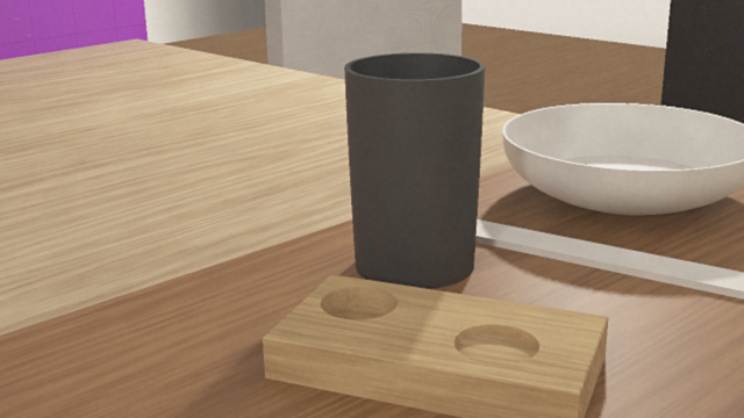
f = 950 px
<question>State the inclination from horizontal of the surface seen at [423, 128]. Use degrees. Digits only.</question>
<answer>89</answer>
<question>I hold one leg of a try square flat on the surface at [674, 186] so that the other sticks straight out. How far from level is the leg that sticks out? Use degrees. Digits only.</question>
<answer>12</answer>
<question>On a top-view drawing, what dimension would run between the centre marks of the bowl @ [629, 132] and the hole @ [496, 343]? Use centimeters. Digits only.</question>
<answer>19.4</answer>
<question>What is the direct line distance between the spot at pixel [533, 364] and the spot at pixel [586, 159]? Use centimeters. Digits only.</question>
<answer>23.2</answer>
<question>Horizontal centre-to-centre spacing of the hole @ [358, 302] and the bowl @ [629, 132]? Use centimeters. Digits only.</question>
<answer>19.2</answer>
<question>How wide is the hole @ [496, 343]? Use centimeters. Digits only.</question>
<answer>2.6</answer>
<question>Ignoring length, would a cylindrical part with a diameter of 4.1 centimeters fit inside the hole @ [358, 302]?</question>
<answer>no</answer>
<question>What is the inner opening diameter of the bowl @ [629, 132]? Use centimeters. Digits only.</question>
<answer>11.6</answer>
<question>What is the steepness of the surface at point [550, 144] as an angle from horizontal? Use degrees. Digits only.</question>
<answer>45</answer>
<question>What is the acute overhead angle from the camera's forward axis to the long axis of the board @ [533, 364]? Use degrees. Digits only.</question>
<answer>68</answer>
